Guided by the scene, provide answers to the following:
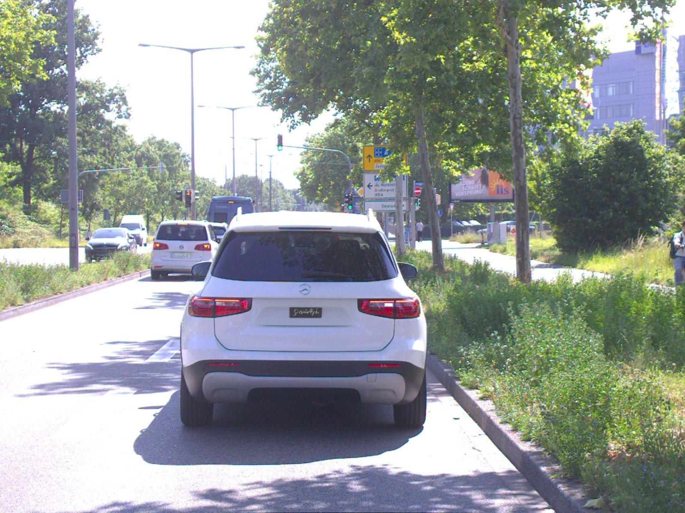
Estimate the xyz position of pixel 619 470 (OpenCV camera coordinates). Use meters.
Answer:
(1.55, 1.19, 8.21)

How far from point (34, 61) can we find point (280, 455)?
4880 cm

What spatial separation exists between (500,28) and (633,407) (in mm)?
14348

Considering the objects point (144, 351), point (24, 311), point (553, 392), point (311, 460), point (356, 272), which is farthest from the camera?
point (24, 311)

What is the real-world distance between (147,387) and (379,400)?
4.08 metres

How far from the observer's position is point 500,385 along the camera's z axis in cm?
1124

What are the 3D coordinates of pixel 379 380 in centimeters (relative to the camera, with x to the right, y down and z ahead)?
(26, 86, 1017)

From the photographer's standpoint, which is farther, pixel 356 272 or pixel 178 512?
pixel 356 272

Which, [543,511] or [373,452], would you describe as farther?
[373,452]

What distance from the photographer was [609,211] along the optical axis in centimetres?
5495

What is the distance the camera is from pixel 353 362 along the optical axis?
10166 mm

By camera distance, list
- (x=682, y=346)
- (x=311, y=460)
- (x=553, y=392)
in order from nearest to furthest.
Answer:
(x=311, y=460)
(x=553, y=392)
(x=682, y=346)

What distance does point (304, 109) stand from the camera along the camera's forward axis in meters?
65.2

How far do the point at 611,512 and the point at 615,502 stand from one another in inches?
6.9

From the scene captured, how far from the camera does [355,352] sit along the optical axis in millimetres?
10194

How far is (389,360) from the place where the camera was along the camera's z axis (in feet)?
33.5

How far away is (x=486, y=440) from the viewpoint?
10.7 metres

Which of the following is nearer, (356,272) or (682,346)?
(356,272)

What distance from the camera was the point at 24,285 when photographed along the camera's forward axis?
80.9ft

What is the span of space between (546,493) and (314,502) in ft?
4.49

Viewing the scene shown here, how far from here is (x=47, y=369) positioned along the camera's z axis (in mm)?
15343

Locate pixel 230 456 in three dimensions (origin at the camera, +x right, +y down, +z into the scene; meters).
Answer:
(-0.74, 1.32, 9.72)

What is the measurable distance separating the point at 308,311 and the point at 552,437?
1.99 metres
